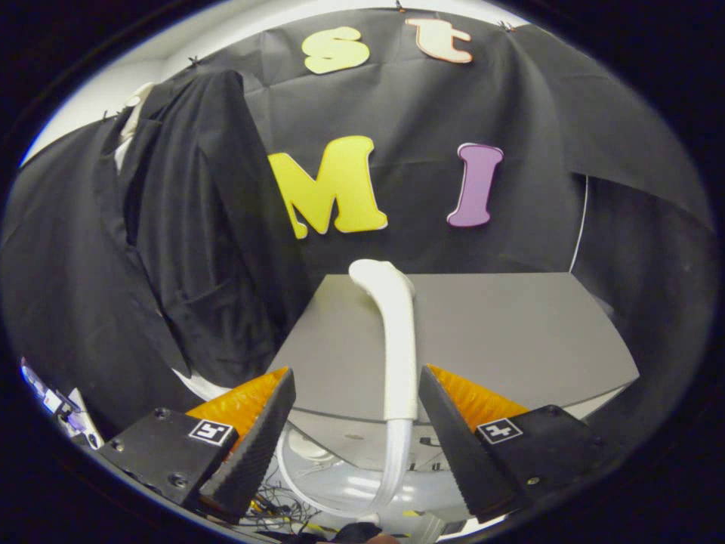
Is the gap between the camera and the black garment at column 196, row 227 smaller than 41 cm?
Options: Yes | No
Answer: Yes
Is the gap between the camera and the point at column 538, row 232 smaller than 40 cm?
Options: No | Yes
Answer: No
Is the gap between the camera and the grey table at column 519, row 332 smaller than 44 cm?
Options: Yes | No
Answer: Yes
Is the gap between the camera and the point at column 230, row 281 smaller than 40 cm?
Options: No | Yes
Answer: Yes
